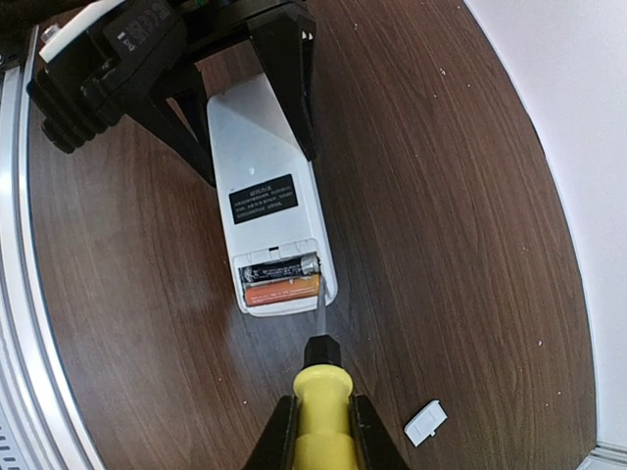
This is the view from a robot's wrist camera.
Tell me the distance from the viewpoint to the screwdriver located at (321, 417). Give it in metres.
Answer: Roughly 0.077 m
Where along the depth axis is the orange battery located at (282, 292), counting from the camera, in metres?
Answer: Roughly 0.167 m
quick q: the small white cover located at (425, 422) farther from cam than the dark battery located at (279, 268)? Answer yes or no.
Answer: Yes
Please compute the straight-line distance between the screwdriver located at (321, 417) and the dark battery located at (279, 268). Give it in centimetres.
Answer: Roughly 9.8 cm
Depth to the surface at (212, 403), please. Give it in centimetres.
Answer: Roughly 25.6 cm
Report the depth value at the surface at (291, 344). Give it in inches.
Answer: Roughly 11.3 in
